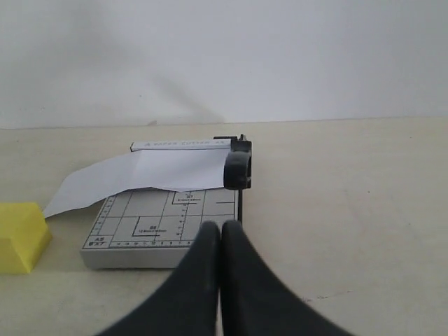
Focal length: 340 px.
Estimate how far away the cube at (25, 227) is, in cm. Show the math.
Real span ≈ 8.6 cm
Edge pixels: (25, 202), (25, 274)
Span in the image = 274 - 202 = 72 px
Depth = focal length * real span / span in the image = 340 * 8.6 / 72 = 40.6 cm
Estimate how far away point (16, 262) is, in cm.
41.5
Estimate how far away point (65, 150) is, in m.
0.670
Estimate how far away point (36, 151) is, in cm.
67.3
